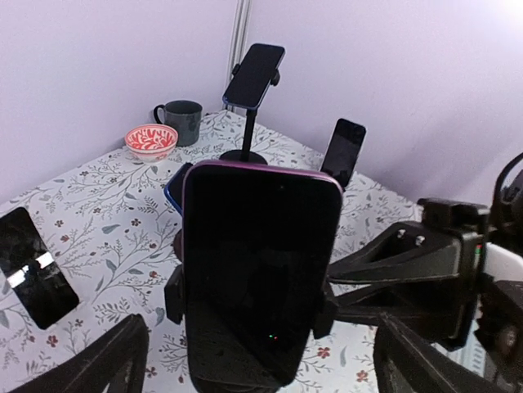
1. If a text caption were centered exactly between the flat handset seen at <33, 274> and the phone seen at <261, 246>, on which side of the caption would the phone seen at <261, 246> be: left or right?
right
2. If you average the pixel positions of the phone seen at <261, 246> and the flat handset seen at <33, 274>, is the result to the right or left of the phone seen at <261, 246>?
left
3. If a grayscale depth render shows close things white and distant things black, which would be whiter, the flat handset seen at <33, 274> or the phone seen at <261, 246>?
the phone
